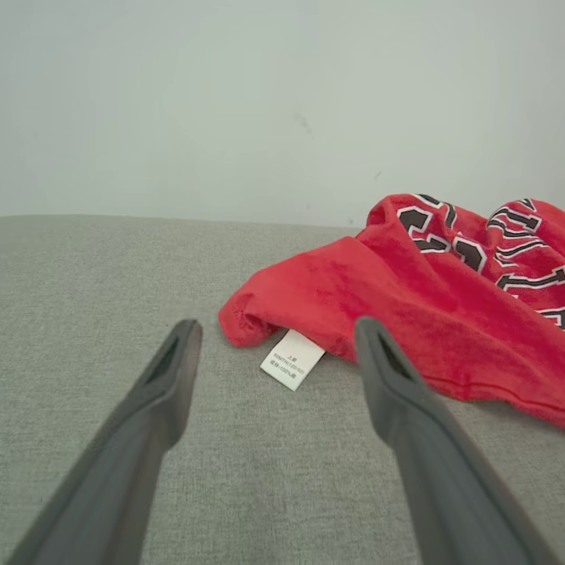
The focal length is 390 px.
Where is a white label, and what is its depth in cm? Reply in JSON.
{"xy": [294, 355], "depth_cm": 22.8}
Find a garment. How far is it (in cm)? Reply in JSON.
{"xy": [465, 269], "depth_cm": 25.6}
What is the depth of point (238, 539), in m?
0.152
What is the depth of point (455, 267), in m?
0.256
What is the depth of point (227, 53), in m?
0.573
